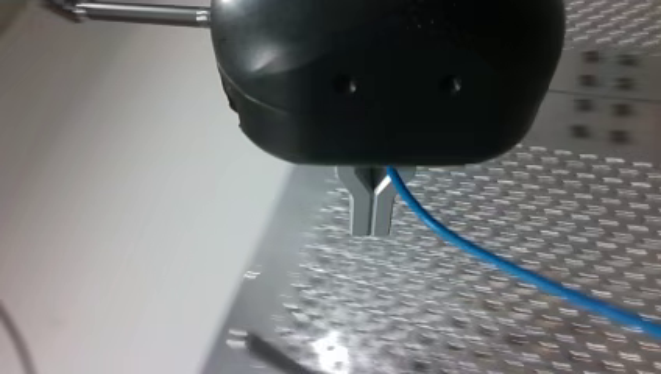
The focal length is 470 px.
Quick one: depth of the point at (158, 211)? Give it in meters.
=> 0.507 m.
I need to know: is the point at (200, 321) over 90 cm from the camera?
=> No.
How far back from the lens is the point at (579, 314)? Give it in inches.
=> 13.5 in.
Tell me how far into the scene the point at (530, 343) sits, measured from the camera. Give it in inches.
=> 13.5 in.
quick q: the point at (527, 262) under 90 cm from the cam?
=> Yes.
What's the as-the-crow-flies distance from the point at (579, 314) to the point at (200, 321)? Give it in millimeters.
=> 307 mm.
